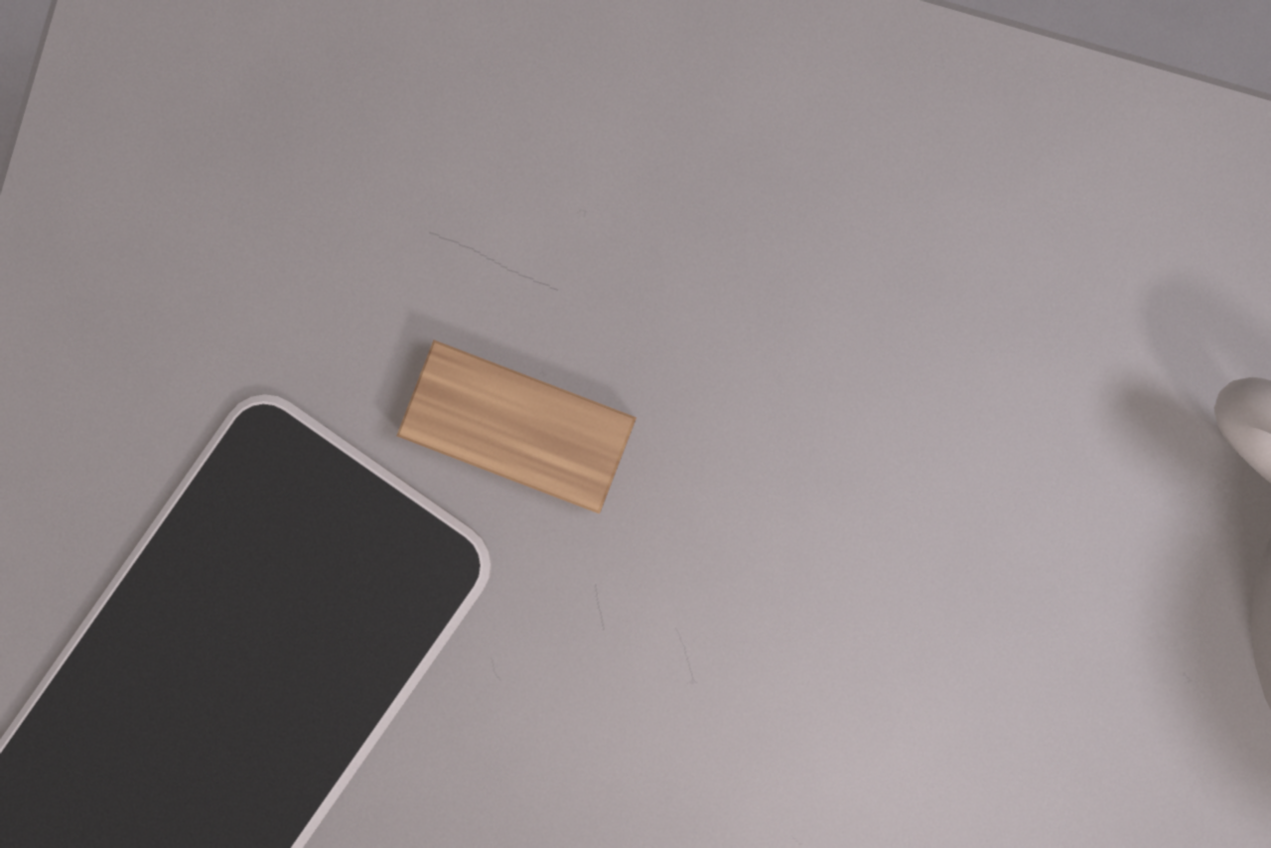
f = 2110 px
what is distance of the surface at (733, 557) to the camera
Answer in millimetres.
472 mm
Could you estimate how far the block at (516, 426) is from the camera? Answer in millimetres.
452 mm
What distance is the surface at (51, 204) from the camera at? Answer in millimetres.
473 mm
